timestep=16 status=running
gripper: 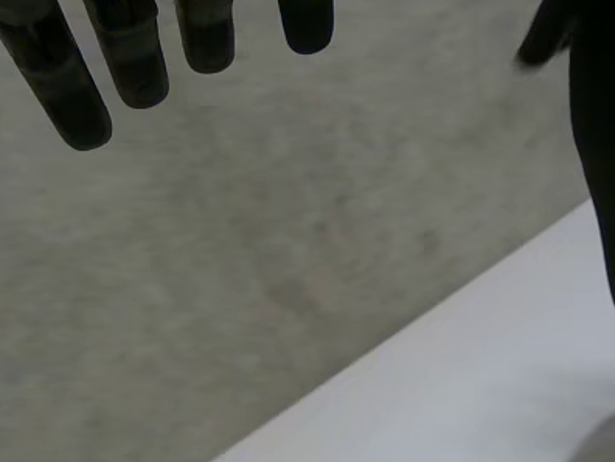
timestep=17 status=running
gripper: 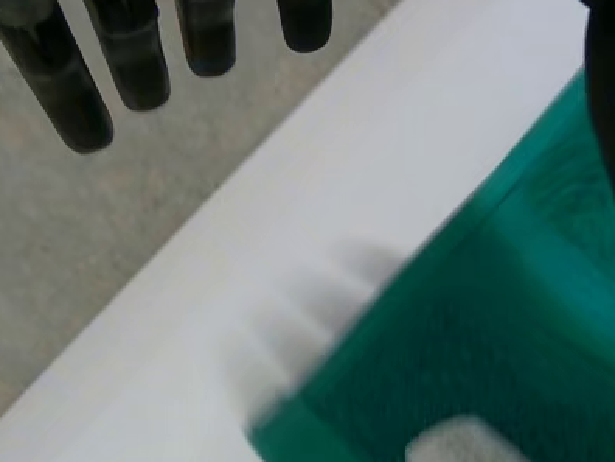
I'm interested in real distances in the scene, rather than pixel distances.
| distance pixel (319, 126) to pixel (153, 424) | 26.1 centimeters. |
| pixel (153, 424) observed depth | 31.9 centimeters. |
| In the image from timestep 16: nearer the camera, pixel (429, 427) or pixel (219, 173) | Pixel (429, 427). |
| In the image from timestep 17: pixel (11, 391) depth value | 50.7 centimeters. |
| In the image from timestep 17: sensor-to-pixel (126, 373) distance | 39.0 centimeters. |
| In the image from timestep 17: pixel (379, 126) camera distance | 40.1 centimeters. |
